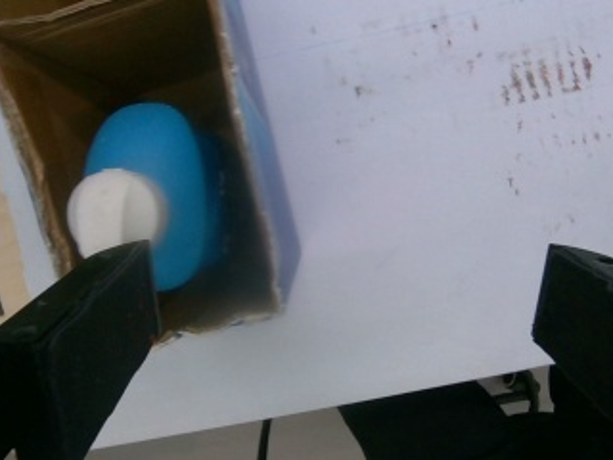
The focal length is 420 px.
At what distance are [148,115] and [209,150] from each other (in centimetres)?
3.1

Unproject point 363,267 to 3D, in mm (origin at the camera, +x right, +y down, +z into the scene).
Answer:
(47, 31, 350)

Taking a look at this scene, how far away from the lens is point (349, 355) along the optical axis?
360mm

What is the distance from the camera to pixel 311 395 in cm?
36.5

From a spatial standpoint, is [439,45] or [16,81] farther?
[439,45]

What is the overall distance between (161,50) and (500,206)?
0.912 ft

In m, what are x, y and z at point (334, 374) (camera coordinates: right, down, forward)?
(0.024, 0.126, 0.363)

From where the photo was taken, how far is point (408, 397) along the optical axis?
47.2 cm

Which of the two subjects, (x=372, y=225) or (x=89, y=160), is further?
(x=372, y=225)

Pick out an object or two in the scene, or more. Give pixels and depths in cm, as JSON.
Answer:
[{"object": "blue bottle", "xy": [156, 198], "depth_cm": 15.4}, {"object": "white cap", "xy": [115, 213], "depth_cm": 14.0}]

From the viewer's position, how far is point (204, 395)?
367mm

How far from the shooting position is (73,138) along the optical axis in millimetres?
215

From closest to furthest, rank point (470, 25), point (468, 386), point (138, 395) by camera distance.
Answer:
point (470, 25), point (138, 395), point (468, 386)

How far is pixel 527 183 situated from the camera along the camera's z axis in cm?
33.9

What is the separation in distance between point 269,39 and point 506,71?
190mm

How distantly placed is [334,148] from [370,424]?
0.331 m

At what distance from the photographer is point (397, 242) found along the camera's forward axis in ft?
1.138

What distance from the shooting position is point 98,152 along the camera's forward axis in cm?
16.9
